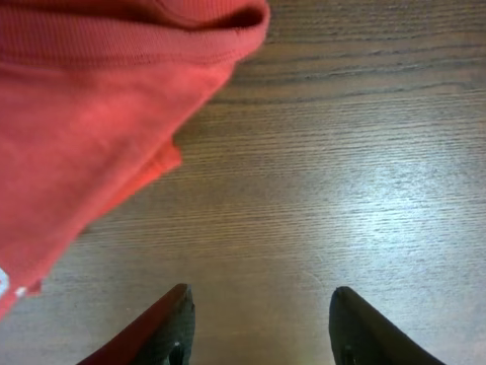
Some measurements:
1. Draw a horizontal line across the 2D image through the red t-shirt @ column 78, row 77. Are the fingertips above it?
No.
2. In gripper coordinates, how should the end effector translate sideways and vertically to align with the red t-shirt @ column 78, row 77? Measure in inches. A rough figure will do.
3 in left, 2 in up.
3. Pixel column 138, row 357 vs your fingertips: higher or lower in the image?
Lower.
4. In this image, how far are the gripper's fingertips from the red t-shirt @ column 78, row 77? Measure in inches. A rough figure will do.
5 in.
